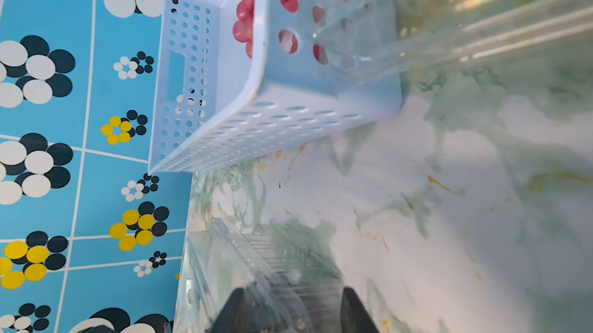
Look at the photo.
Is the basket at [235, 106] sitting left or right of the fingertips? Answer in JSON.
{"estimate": "left"}
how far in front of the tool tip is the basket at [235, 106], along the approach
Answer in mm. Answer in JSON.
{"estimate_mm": 42}
